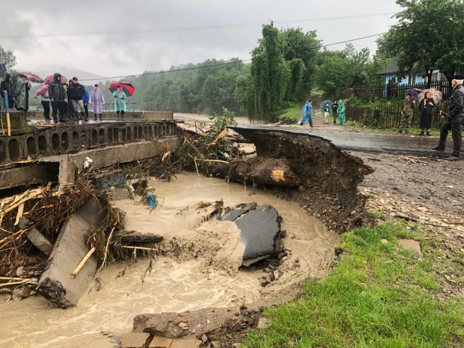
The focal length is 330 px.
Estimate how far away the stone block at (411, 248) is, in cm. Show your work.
Endpoints: (398, 240), (422, 253)
Physical span ≈ 34.5 cm
Span in pixels = √((422 - 398)² + (253 - 240)²) = 27 px
Distance from the camera = focal length × physical span / span in pixels = 330 × 34.5 / 27 = 421.7 cm
